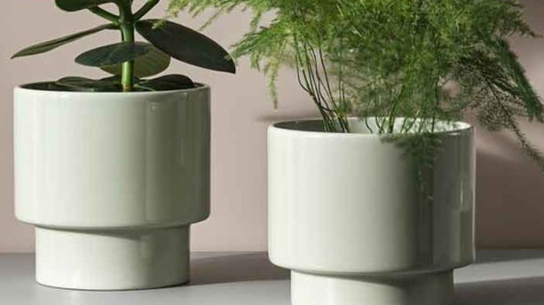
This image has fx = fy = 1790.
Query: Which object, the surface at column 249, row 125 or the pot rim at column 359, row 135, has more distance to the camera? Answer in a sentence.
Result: As for the surface at column 249, row 125 and the pot rim at column 359, row 135, the farther away is the surface at column 249, row 125.
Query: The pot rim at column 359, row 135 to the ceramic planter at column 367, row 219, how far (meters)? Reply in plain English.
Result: Straight-line distance, the pot rim at column 359, row 135 to the ceramic planter at column 367, row 219: 0.062 m.
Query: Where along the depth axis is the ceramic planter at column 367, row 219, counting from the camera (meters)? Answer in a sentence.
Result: The camera is separated from the ceramic planter at column 367, row 219 by 1.310 m.
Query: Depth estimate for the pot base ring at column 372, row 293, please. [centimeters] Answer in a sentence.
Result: The z-distance from the camera to the pot base ring at column 372, row 293 is 133.0 cm.
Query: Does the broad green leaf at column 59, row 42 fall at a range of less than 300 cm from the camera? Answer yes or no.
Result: Yes.
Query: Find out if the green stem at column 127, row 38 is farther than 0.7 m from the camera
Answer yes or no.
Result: Yes.
